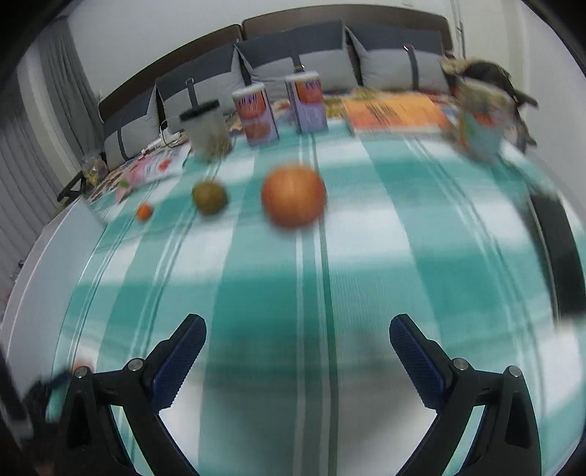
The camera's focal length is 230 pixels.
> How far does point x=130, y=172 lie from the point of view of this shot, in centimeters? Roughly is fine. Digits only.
43
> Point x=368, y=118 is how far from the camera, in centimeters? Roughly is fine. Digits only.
34
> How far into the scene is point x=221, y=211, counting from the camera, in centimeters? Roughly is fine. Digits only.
28
